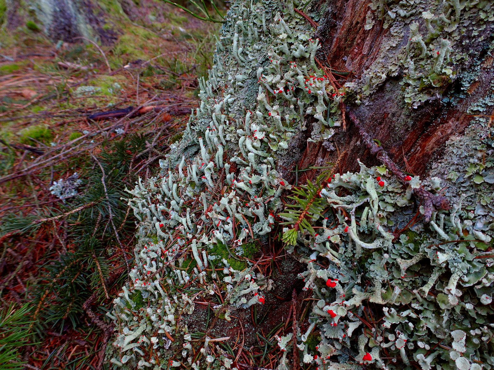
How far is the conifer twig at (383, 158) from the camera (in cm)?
26.6
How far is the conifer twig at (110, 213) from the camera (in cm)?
37.5
